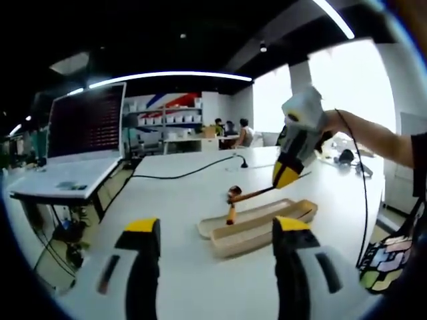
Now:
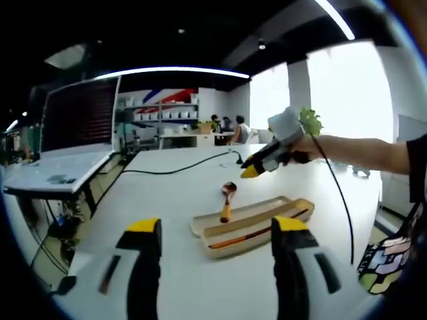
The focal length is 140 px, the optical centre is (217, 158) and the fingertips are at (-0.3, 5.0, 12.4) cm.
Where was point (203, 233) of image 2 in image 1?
[211, 235]
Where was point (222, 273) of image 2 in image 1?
[228, 271]
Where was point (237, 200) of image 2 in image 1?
[242, 203]
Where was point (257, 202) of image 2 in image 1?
[262, 205]
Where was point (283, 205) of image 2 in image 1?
[287, 207]
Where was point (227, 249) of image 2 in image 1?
[233, 249]
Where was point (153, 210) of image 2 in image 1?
[161, 213]
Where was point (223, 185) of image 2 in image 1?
[229, 189]
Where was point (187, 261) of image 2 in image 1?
[195, 261]
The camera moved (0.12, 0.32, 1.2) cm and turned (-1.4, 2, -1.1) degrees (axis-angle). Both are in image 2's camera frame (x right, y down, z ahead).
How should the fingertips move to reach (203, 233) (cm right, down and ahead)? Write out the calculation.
Match in image 1: (211, 235)
Lens distortion: too large to triangulate
Depth ≈ 19.3 cm
Right of the camera ≈ -2.2 cm
Down from the camera ≈ 11.7 cm
Offset = (right, down, depth) − fingertips = (-2.2, 11.7, 19.3) − (-0.3, 5.0, 12.4) = (-1.9, 6.7, 6.9) cm
Between the fingers? no
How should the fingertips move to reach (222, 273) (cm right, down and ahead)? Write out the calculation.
Match in image 1: (228, 271)
Lens distortion: too large to triangulate
Depth ≈ 13.2 cm
Right of the camera ≈ 0.6 cm
Down from the camera ≈ 14.5 cm
Offset = (right, down, depth) − fingertips = (0.6, 14.5, 13.2) − (-0.3, 5.0, 12.4) = (0.9, 9.5, 0.8) cm
Between the fingers? no
